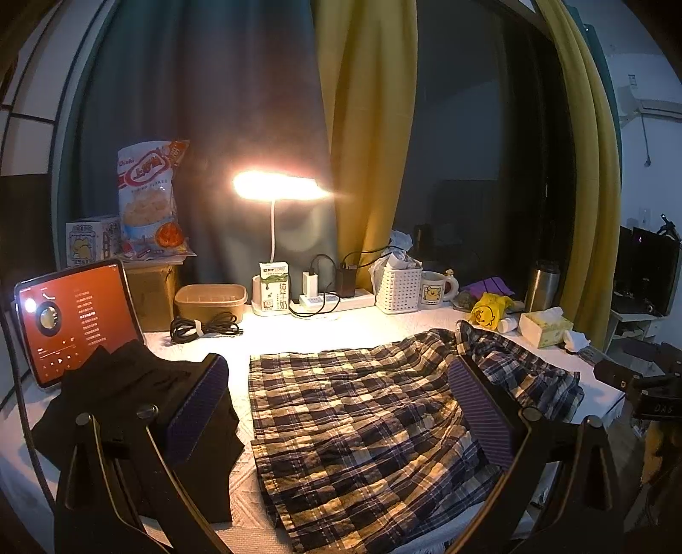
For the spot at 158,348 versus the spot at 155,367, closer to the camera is the spot at 155,367.
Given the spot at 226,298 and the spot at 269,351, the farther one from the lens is the spot at 226,298.
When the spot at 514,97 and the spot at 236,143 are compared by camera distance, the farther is the spot at 514,97.
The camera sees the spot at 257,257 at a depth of 62 cm.
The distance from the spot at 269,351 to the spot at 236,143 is 44 cm.
